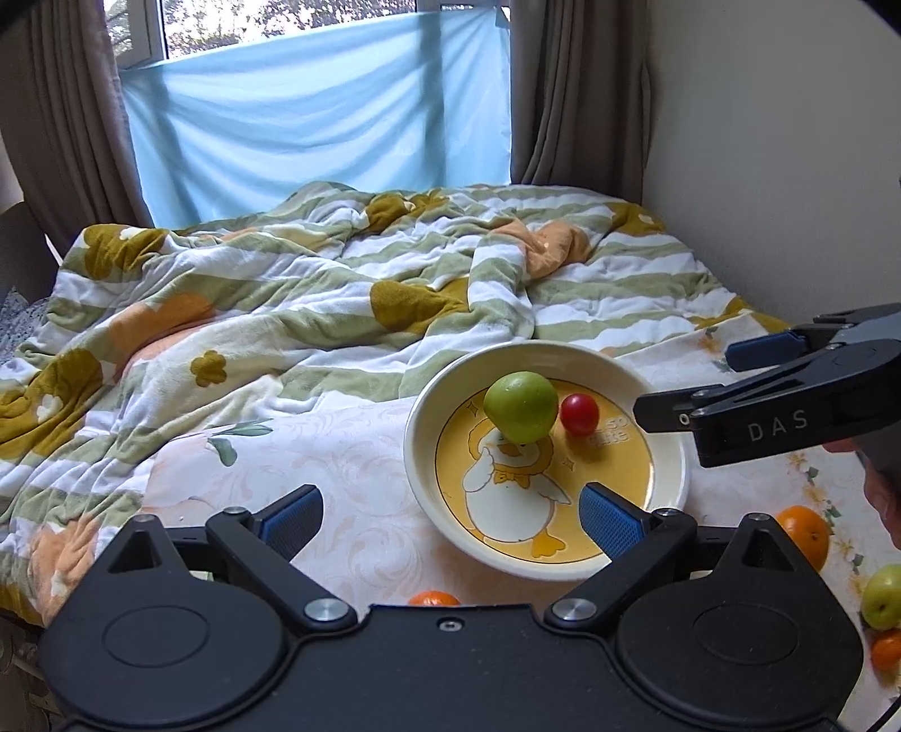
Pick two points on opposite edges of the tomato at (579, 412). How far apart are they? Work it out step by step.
True span: about 3.2 cm
Edge pixels: (579, 393), (579, 437)
Span in pixels = 437 - 393 = 44 px
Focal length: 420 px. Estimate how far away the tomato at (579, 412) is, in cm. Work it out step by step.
Depth = focal length * true span / span in pixels = 420 * 3.2 / 44 = 30.5 cm
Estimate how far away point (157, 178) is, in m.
1.037
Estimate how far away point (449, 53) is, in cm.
101.0
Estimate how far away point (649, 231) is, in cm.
93.0
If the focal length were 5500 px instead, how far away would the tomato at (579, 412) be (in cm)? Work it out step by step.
Depth = focal length * true span / span in pixels = 5500 * 3.2 / 44 = 400.0 cm
